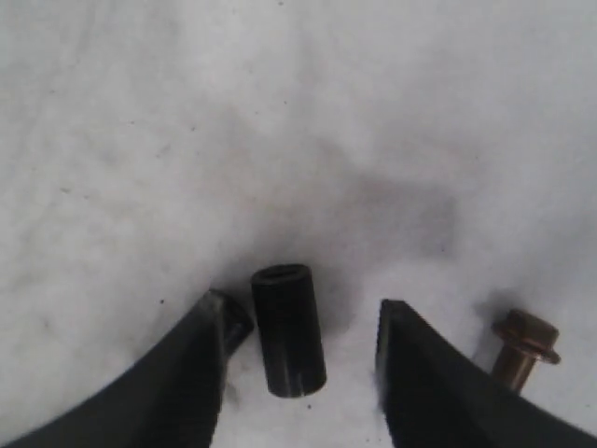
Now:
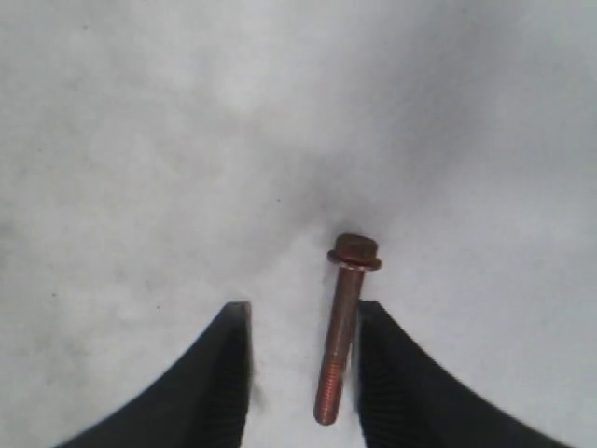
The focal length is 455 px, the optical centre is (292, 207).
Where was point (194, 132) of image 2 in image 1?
[390, 159]
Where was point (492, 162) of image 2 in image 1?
out of view
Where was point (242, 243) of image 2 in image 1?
[405, 293]
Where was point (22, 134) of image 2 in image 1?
[209, 116]
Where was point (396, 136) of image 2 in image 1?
out of view
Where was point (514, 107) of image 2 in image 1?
out of view
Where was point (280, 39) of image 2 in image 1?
[508, 83]
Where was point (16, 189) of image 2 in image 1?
[184, 174]
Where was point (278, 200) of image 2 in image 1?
[456, 255]
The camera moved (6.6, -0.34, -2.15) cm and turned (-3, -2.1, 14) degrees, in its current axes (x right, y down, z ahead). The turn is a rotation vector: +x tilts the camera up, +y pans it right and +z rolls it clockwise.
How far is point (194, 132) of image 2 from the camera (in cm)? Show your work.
Match in image 1: (390, 159)
Lens distortion: small
Corrected for the turn = (390, 159) rotated by (3, 2.1, -14) degrees = (391, 110)
Parallax in x = 391 − 194 = 197 px
Pixels from centre = 391 − 292 = 99 px
Depth = (focal length × move right − pixels from centre × move ahead) ÷ parallax = (455 × 6.6 − 99 × (-2.15)) ÷ 197 = (3003 − (-212.85)) ÷ 197 = 3215.85 ÷ 197 = 16.3 cm
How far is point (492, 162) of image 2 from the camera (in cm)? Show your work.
Match in image 1: out of view, so can't triangulate
Depth by eye ≈ 17.8 cm
